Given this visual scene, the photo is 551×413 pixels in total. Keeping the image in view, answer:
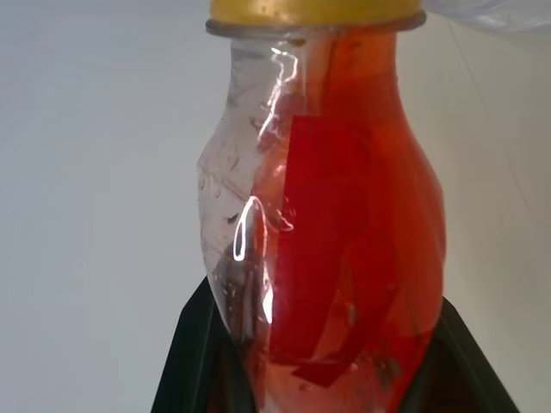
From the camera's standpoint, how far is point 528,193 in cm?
23.5

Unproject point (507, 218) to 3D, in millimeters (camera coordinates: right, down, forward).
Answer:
(173, 8, 250)

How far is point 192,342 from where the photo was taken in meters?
0.063

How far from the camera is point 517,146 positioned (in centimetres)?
23.7

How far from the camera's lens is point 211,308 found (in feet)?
0.222

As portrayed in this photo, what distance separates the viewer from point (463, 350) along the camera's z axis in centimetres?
6.6

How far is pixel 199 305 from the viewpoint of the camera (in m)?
0.069

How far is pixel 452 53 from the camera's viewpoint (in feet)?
0.881

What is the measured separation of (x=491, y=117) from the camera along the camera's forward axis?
25.2 centimetres

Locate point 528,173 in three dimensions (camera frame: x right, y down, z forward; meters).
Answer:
(0.177, -0.024, 0.234)

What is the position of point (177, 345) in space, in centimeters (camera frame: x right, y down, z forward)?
(-1.8, 2.6, 6.3)

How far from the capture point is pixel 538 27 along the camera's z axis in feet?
0.706
